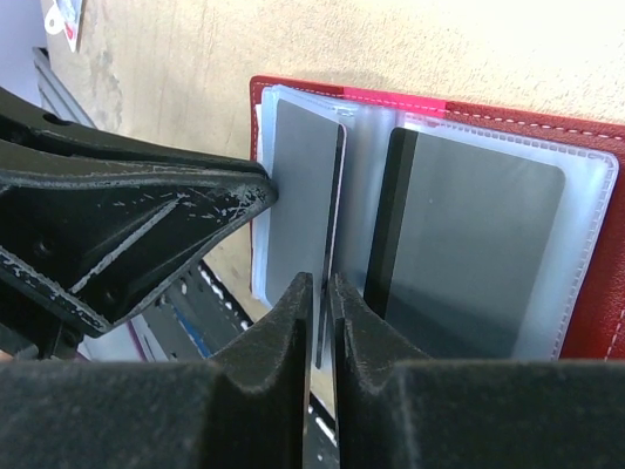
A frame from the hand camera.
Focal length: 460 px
* **distance from camera to the point at (225,79) (centimeters):** 21.9
* **camera depth of the point at (360,51) (centimeters):** 14.6
* **measured depth of the grey card @ (303,203) (centimeters):** 16.8
* **distance from camera to the point at (460,252) (centimeters):** 11.9
* **camera-to-point at (525,232) distance (centimeters):** 10.4
* **the point at (410,457) depth from viewpoint (centimeters):** 3.2
* **range the grey card @ (303,203) to the point at (460,252) (centimeters):** 6.6
* **distance camera to the point at (467,352) (centimeters):** 12.3
